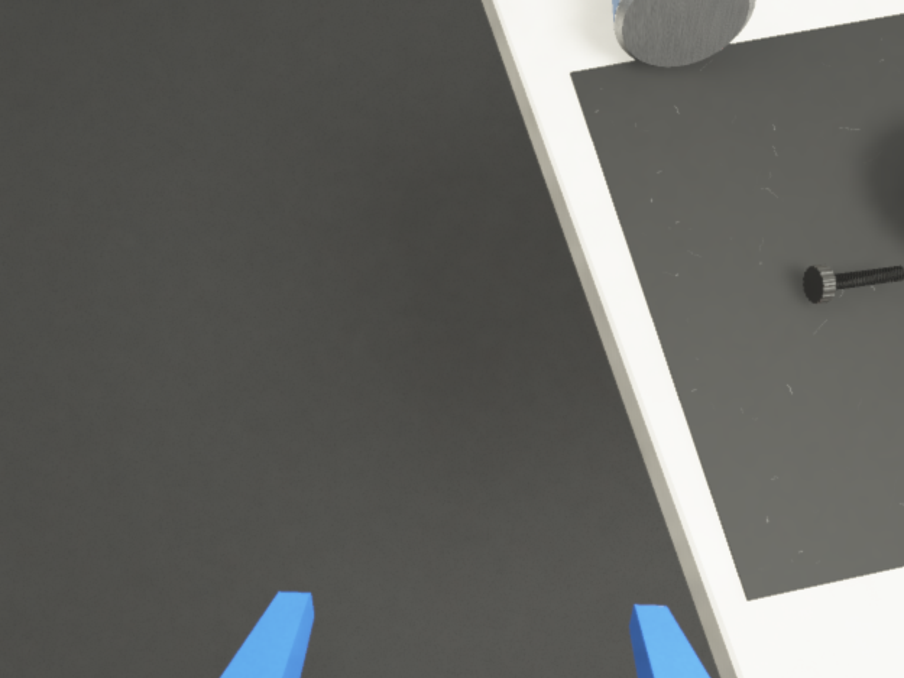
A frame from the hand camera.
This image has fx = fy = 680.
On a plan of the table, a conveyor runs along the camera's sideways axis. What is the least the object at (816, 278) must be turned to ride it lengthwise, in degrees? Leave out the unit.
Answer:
7
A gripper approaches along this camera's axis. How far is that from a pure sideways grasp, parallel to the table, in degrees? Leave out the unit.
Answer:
67
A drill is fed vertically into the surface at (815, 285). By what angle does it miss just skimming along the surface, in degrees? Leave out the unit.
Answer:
0
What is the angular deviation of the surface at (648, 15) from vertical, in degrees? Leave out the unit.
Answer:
0
